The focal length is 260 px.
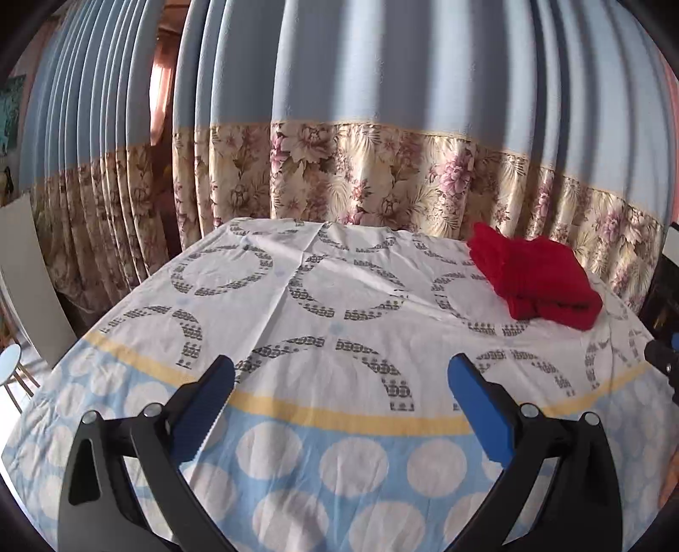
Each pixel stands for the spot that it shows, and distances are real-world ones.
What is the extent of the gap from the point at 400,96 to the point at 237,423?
735 mm

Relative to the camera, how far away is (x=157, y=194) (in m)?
0.87

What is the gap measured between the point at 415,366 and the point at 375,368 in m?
0.04

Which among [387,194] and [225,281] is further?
[387,194]

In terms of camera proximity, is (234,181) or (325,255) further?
(234,181)

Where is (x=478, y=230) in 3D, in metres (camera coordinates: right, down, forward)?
(0.261, -0.092, 0.439)

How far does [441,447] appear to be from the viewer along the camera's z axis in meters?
0.16

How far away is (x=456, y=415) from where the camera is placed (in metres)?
0.18

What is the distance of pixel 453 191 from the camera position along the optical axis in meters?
0.60

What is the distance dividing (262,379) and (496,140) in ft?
2.65

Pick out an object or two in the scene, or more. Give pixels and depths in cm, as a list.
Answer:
- tablecloth (297,297): 32.4 cm

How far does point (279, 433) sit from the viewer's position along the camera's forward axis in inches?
6.55

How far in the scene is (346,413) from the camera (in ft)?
0.62

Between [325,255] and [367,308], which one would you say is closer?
[367,308]

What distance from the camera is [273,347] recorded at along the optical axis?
0.25 metres

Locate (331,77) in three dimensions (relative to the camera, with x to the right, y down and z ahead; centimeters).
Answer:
(-2.5, -56.6, 56.9)

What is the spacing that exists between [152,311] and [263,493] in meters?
0.26

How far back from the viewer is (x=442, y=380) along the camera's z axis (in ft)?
0.72
